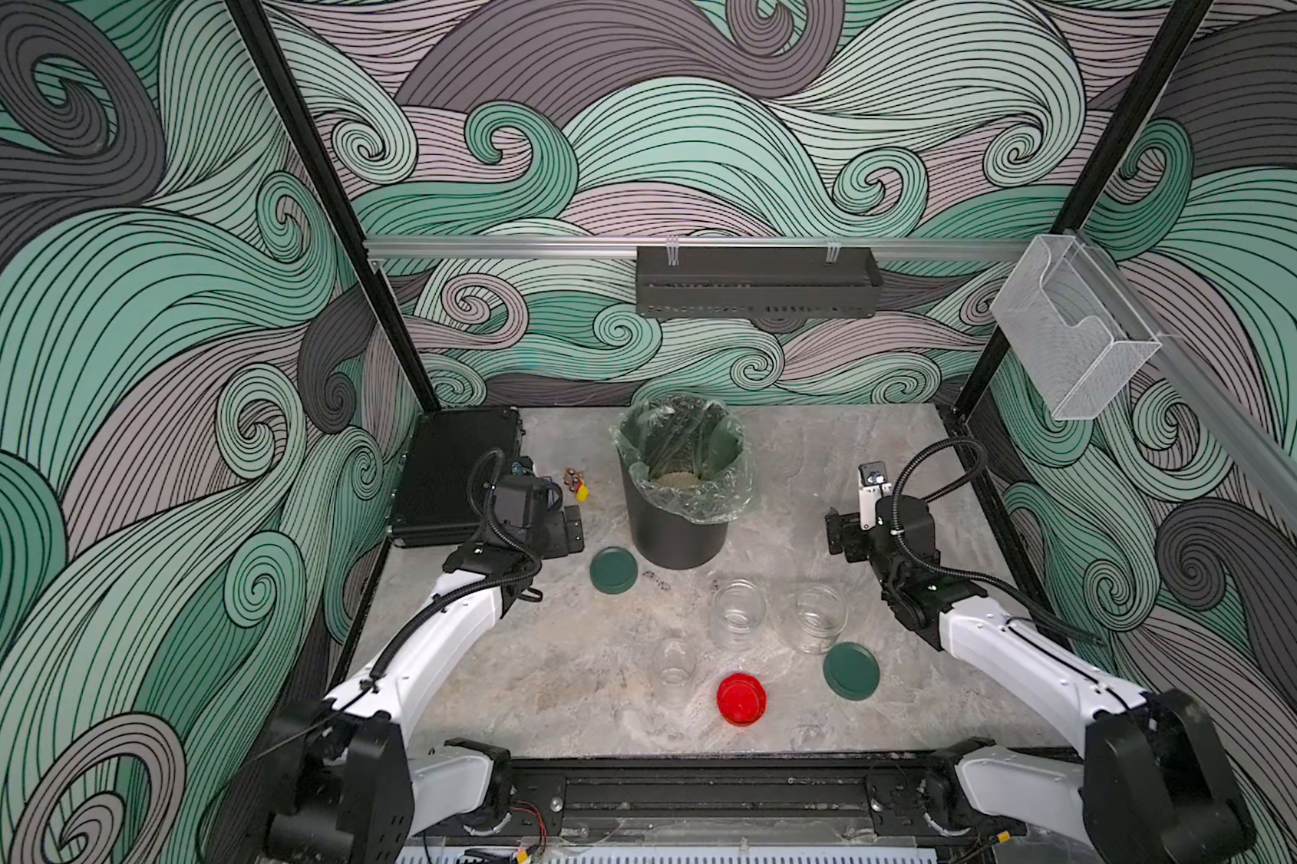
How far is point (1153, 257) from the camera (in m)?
0.79
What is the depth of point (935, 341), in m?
1.15
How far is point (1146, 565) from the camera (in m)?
0.81
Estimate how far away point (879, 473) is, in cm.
74.4
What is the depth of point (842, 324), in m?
1.12
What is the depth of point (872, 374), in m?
1.22
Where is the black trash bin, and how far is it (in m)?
(669, 539), 0.953 m
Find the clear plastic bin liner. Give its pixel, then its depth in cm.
(689, 457), 100.9 cm
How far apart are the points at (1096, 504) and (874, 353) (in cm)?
48.0
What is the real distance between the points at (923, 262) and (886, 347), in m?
0.20
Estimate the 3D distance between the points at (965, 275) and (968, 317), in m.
0.10
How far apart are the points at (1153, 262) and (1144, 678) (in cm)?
59.6
